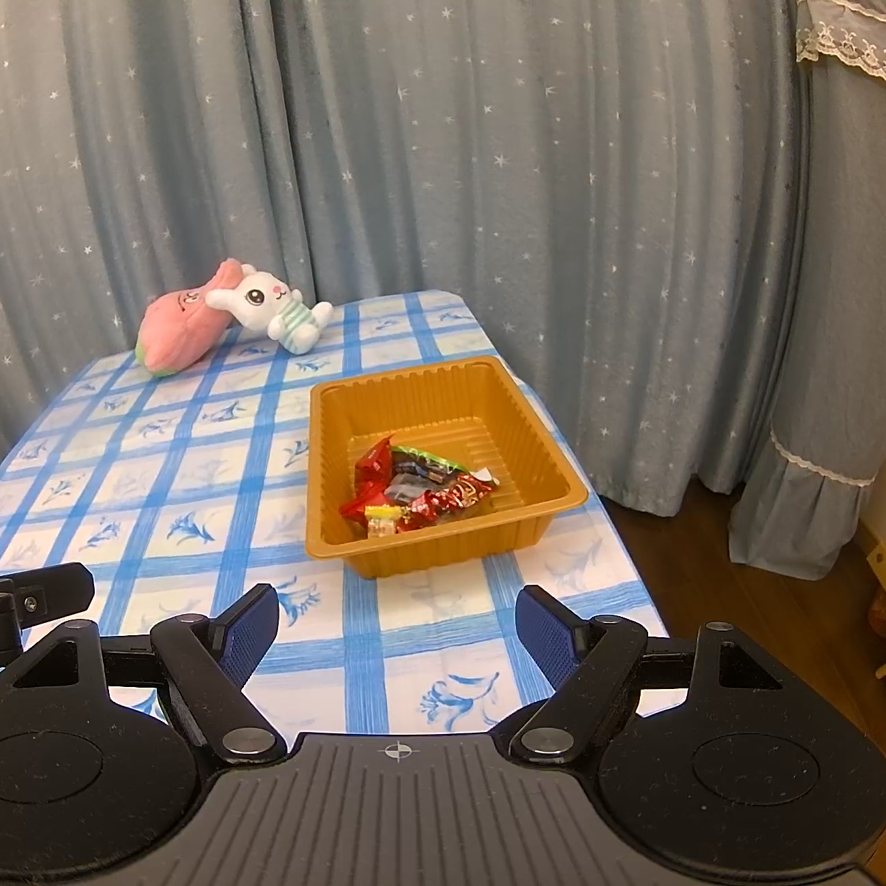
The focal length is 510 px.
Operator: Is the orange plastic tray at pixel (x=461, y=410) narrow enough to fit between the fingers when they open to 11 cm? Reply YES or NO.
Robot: NO
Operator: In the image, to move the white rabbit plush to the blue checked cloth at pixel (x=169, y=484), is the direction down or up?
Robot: down
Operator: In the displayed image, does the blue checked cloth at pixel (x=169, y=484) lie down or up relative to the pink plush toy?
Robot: down
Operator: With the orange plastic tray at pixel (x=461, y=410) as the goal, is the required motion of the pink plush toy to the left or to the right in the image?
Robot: right
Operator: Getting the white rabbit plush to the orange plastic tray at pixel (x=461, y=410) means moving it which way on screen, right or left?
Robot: right
